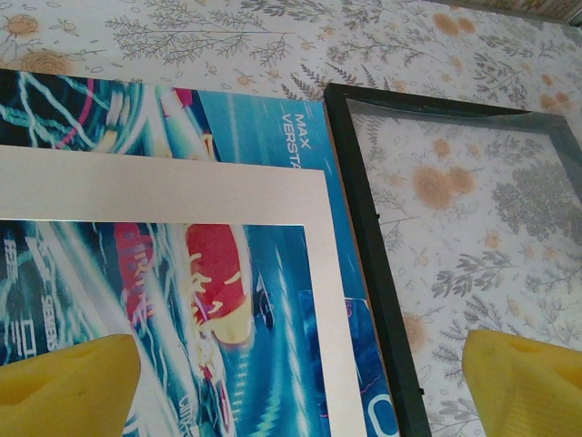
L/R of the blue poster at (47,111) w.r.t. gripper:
left
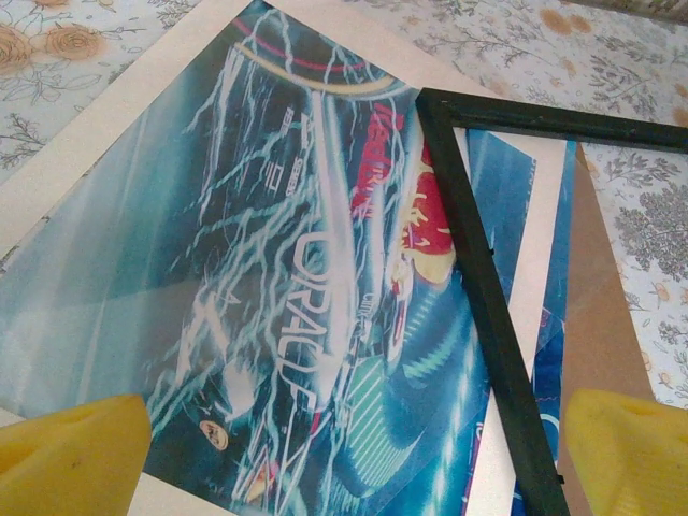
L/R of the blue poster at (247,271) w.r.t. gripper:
left
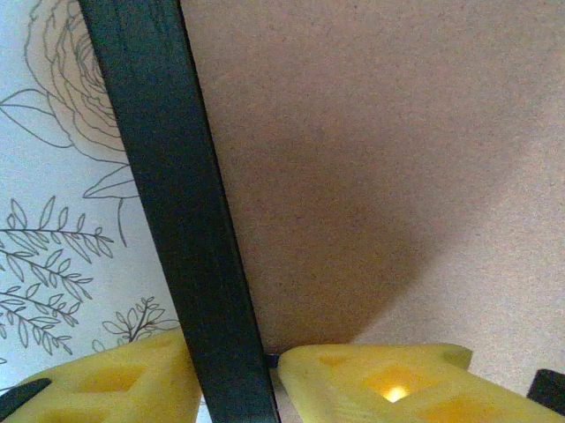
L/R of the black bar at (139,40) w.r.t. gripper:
left
